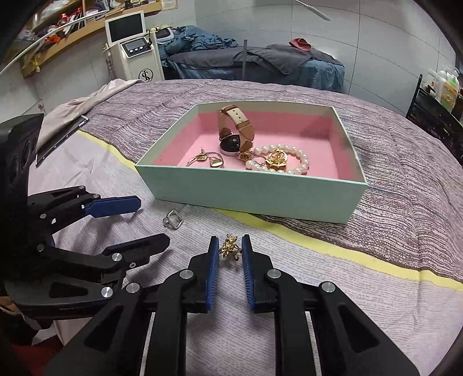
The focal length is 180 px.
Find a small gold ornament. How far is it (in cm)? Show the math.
Position in the image: (229, 247)
Opposite edges: (227, 257), (237, 236)
Span in pixels = √((237 - 227)² + (257 - 236)²) = 23 px
Actual span ≈ 1.7 cm
Depth = focal length × actual span / span in pixels = 180 × 1.7 / 23 = 13.3 cm
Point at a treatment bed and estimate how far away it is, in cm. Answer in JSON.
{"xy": [255, 66], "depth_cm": 70.5}
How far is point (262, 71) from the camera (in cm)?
70.8
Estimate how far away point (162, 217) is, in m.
0.168
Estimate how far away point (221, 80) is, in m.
0.477
